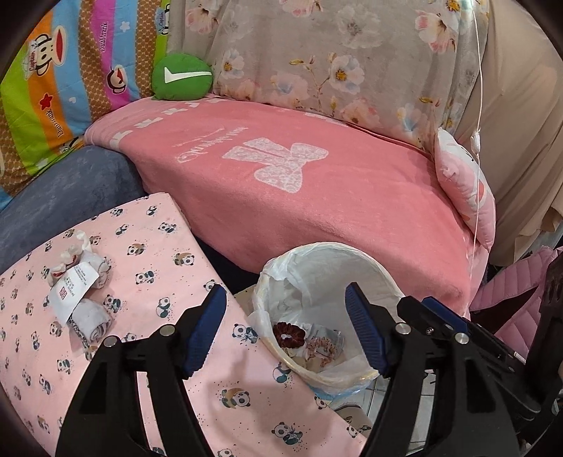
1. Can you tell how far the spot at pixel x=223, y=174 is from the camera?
It's roughly 43.8 centimeters from the lens.
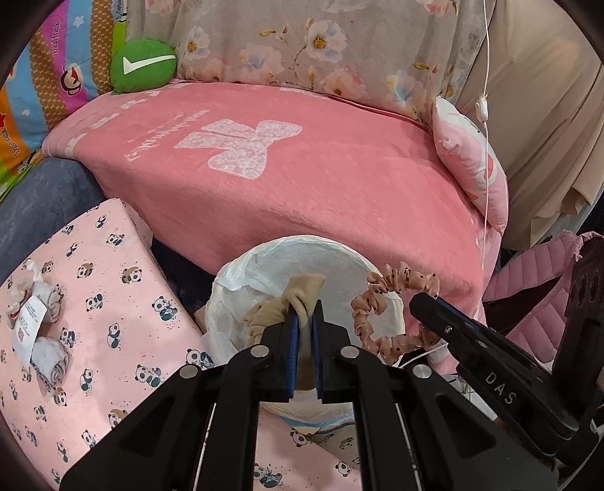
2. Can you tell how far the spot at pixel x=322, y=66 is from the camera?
It's roughly 66.3 centimeters from the lens.
